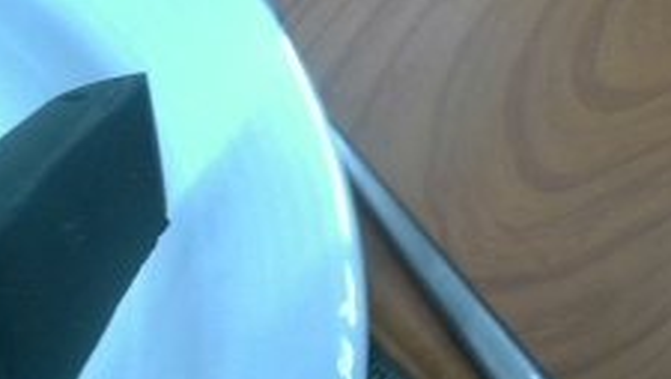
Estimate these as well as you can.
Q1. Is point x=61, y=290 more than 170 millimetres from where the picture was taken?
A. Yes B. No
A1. B

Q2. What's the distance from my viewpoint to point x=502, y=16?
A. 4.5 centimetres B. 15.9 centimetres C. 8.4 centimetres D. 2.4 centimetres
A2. B

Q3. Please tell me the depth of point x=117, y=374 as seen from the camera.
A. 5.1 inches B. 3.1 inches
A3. A

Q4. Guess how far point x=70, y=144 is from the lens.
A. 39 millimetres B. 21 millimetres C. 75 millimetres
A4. C

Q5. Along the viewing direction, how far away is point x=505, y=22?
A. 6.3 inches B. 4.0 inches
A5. A

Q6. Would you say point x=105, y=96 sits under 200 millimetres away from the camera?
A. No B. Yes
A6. B

